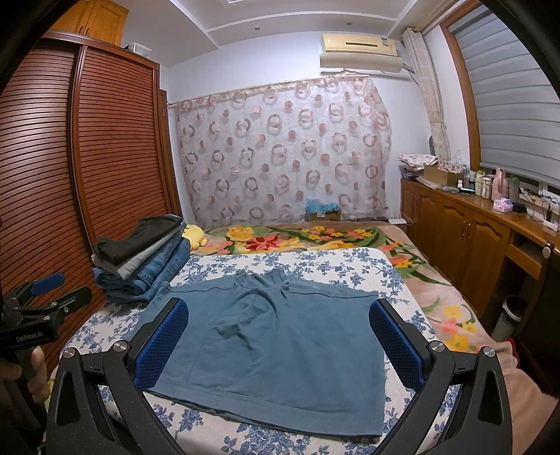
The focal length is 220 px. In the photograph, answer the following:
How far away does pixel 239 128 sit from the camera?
197.5 centimetres

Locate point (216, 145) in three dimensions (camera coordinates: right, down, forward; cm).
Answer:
(-64.1, -97.3, 205.3)

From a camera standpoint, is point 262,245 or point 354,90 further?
point 354,90

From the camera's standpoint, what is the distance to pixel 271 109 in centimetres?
187.6

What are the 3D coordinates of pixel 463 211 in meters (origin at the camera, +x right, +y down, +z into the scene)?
(1.173, -0.182, 1.025)

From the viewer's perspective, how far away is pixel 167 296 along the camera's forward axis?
13.86 inches

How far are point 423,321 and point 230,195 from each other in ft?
7.176

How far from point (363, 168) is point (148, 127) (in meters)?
1.853

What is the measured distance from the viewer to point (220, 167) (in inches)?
84.05

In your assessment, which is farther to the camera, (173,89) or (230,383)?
(173,89)

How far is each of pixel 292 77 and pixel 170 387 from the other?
7.755ft

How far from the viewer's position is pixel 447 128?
1375 mm

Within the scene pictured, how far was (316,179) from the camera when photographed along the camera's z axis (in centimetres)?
206.3

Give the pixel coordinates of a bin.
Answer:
(511, 312)

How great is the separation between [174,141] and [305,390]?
8.324 ft

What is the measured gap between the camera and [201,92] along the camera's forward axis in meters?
1.876

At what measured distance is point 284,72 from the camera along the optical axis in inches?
67.88

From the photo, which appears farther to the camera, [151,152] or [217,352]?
[151,152]
